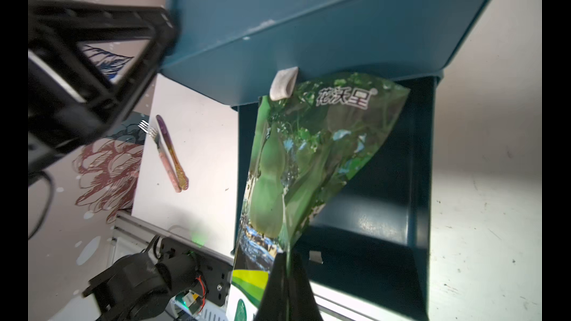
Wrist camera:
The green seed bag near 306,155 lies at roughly 4.1 in from the camera.
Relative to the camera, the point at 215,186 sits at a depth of 15.1 in.
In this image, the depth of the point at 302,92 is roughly 4.5 in.
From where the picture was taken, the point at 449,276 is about 8.8 in away.
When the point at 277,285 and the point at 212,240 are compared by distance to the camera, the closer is the point at 277,285.
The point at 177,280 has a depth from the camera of 12.5 in.
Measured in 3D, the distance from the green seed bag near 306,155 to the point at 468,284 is 10.9 in.
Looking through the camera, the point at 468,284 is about 8.5 in away.
